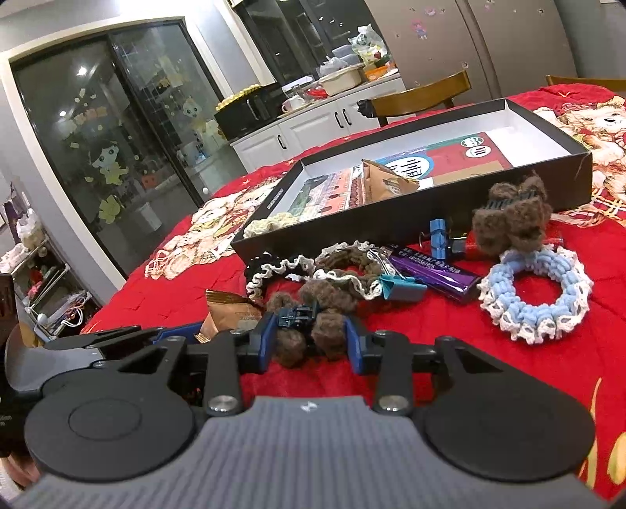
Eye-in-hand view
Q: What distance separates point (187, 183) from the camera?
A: 183 centimeters
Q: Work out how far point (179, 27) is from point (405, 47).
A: 201 centimeters
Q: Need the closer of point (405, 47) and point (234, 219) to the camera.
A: Point (234, 219)
